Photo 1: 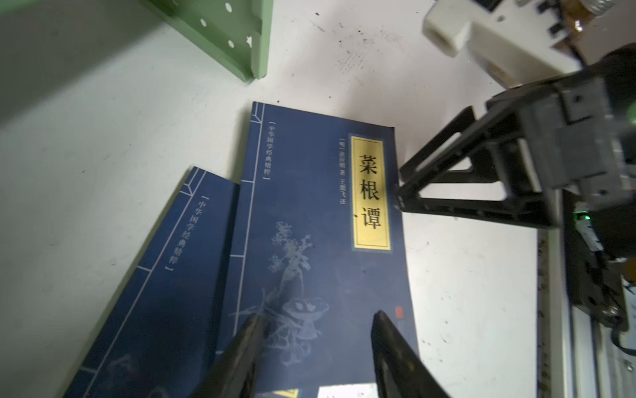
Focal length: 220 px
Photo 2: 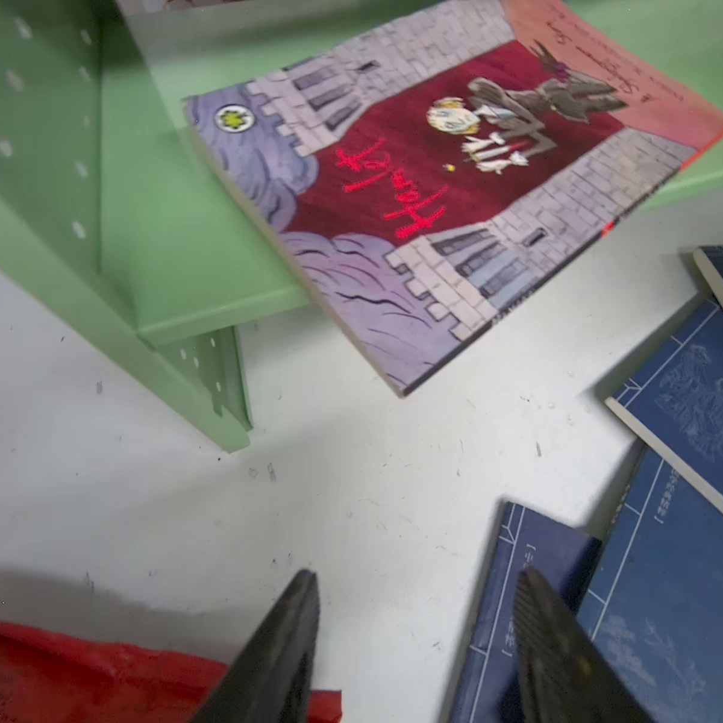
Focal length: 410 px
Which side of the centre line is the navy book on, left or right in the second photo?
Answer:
right
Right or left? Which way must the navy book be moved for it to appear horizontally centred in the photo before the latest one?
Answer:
right
